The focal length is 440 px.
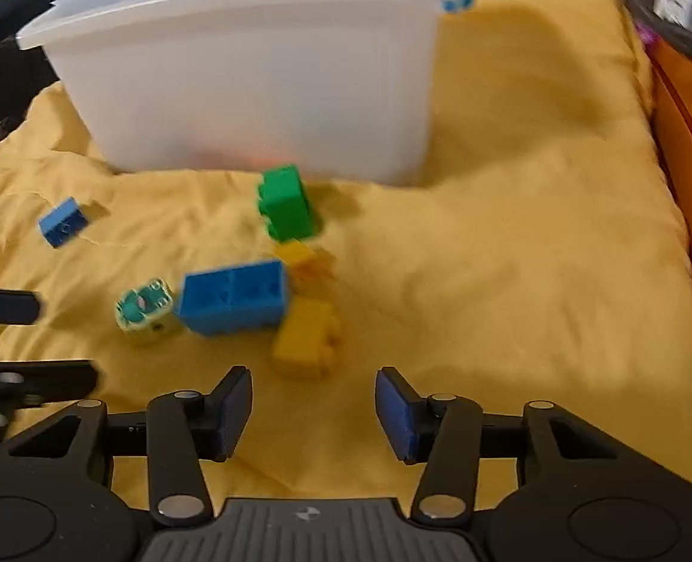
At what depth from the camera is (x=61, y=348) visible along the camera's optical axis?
0.193 m

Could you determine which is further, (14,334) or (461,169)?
(461,169)

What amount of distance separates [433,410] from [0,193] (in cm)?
37.9

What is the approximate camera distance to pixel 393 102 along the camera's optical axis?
7.97 inches

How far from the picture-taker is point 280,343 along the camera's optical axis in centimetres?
17.4

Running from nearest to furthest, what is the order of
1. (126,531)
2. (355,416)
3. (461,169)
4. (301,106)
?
1. (126,531)
2. (355,416)
3. (301,106)
4. (461,169)

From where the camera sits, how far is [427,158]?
26.7cm

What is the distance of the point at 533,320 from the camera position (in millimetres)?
184

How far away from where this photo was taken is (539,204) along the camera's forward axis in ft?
0.757

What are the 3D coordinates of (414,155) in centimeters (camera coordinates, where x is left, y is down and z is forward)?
(-3.7, -6.7, 23.2)

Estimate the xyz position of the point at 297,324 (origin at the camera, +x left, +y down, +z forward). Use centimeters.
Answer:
(1.9, 1.7, 17.9)

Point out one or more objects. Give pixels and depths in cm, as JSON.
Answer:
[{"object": "bin", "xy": [255, 69], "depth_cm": 19.8}]

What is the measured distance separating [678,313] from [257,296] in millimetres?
199

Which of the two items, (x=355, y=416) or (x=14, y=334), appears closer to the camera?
(x=355, y=416)

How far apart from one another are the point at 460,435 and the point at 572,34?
36.6 centimetres

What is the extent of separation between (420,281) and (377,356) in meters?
0.043

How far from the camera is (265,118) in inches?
8.81

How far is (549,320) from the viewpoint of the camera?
0.601ft
